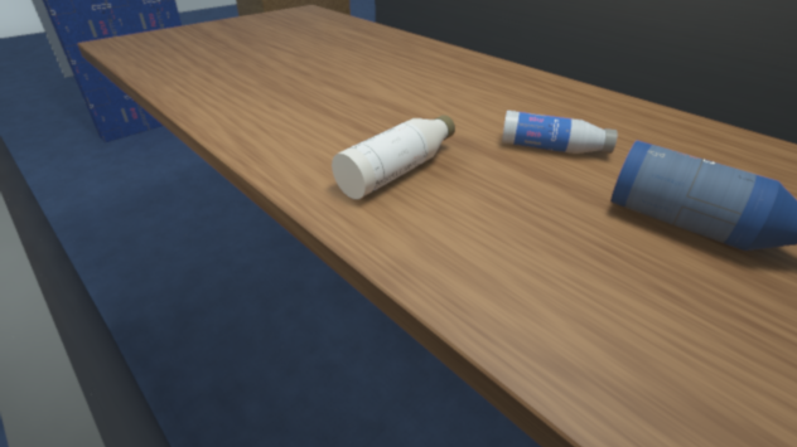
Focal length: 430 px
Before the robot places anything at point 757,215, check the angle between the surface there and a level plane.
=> 63 degrees
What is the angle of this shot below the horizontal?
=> 39 degrees
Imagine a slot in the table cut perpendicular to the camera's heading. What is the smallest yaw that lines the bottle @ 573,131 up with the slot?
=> 16 degrees
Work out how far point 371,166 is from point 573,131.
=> 26.1 cm
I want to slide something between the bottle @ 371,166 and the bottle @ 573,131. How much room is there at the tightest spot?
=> 6.2 cm
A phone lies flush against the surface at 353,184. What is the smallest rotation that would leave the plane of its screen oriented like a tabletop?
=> 90 degrees
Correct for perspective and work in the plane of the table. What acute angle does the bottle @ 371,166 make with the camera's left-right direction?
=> 47 degrees
